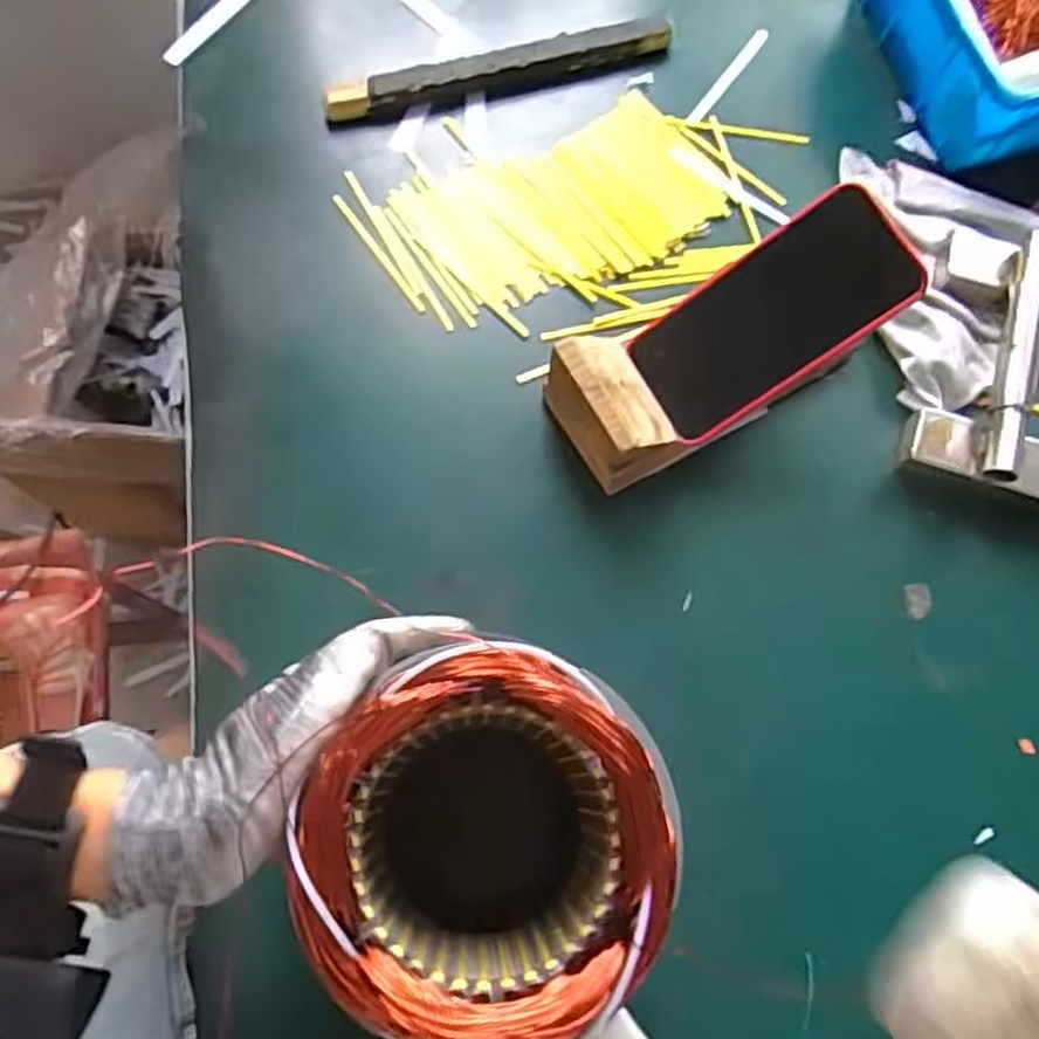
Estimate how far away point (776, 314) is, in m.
0.496
